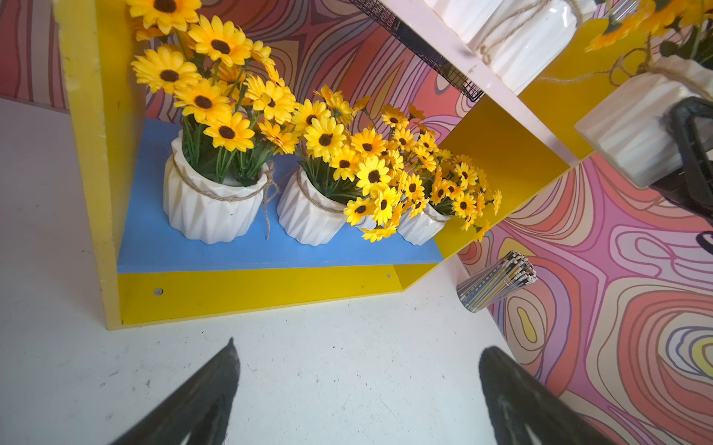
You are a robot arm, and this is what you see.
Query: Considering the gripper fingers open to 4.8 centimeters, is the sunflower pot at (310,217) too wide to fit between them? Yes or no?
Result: Yes.
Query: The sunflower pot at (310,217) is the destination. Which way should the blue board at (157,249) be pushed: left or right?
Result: right
